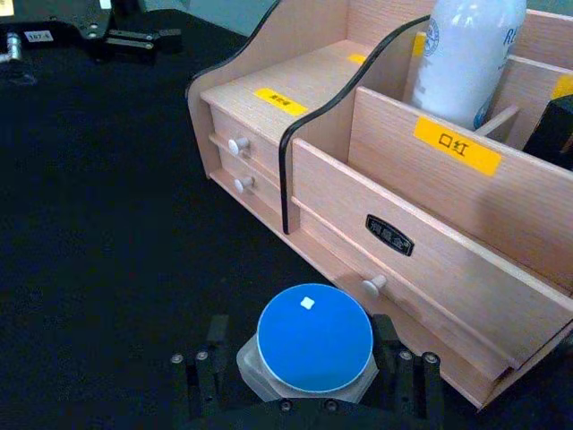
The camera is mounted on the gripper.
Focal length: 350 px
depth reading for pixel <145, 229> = 11.5 inches
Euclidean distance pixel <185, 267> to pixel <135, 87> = 13.2 inches
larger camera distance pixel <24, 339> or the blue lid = pixel <24, 339>
